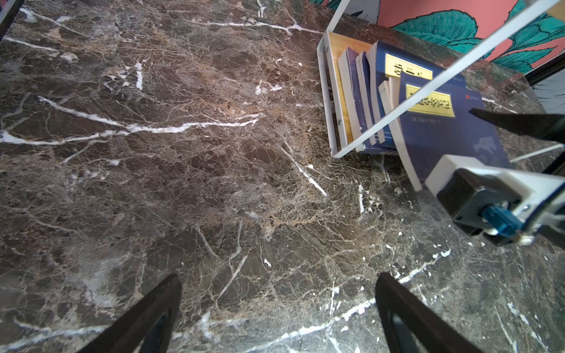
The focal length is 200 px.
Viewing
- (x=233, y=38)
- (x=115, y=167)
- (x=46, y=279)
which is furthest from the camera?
(x=233, y=38)

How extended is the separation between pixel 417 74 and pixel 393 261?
235 millimetres

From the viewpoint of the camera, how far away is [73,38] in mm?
235

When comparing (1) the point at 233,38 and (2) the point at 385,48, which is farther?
(1) the point at 233,38

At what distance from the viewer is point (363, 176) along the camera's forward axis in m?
0.288

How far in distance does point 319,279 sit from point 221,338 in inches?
4.36

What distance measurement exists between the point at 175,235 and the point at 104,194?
0.077 meters

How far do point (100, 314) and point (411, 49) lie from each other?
26.07 inches

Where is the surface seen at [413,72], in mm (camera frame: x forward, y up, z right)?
(267, 123, 184)

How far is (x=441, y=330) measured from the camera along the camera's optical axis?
6.1 centimetres

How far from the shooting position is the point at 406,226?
279mm

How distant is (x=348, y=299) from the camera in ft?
0.731

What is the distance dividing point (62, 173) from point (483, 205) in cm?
35.9

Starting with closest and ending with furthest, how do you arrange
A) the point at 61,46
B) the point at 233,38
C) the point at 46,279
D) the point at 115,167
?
the point at 46,279
the point at 115,167
the point at 61,46
the point at 233,38

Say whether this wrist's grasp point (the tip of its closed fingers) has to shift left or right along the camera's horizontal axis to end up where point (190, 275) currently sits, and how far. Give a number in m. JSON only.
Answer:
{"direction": "left", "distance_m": 0.081}

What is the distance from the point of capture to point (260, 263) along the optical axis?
0.210 m

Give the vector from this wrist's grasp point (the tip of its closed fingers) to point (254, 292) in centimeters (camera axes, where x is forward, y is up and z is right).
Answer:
(10.5, -6.4, -2.2)

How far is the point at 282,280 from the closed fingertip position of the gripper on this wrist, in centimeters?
13.0

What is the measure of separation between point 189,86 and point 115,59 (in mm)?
88

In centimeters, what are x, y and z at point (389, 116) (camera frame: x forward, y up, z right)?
(19.8, 5.0, 11.2)

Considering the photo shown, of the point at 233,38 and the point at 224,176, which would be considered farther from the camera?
the point at 233,38

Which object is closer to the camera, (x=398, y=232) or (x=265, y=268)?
(x=265, y=268)

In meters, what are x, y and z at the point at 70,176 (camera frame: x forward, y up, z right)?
(0.188, -0.006, -0.196)

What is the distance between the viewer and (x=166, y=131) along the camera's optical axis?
0.230m

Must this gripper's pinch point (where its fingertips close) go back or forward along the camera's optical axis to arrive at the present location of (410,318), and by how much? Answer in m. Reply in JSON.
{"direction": "back", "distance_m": 0.022}

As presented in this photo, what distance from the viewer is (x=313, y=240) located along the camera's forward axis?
235mm

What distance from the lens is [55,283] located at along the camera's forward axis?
16.1 cm
